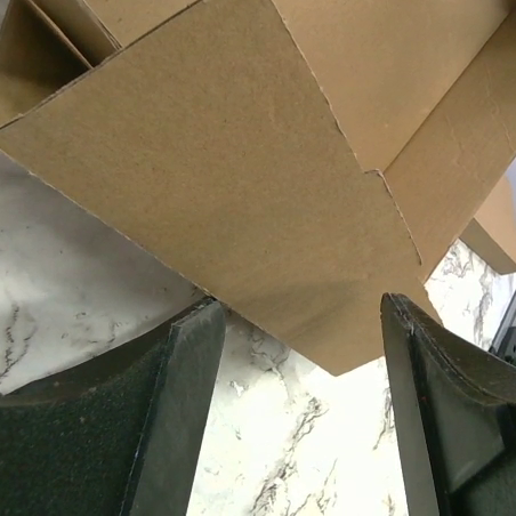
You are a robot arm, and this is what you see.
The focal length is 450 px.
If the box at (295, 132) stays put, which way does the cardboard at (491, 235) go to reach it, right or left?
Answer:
left
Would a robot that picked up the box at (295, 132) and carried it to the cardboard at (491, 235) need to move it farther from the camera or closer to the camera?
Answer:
farther
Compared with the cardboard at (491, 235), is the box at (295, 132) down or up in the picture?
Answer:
up
